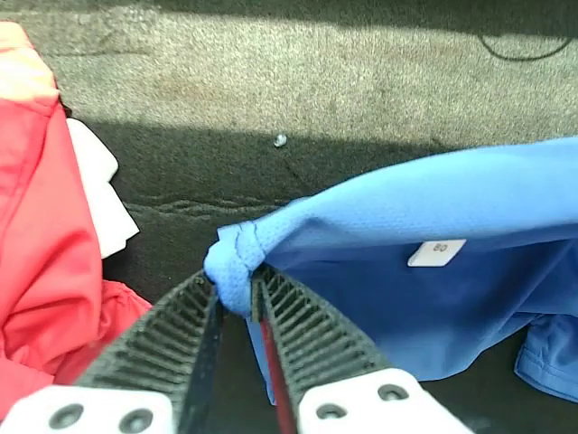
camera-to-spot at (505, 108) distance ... 29.5 cm
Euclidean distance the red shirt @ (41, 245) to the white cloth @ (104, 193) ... 5.1 cm
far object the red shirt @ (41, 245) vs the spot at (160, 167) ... the spot at (160, 167)
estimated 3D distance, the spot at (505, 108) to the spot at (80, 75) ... 30.0 cm
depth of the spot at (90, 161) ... 28.0 cm
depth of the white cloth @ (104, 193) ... 27.9 cm
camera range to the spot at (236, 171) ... 29.5 cm
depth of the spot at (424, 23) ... 29.0 cm
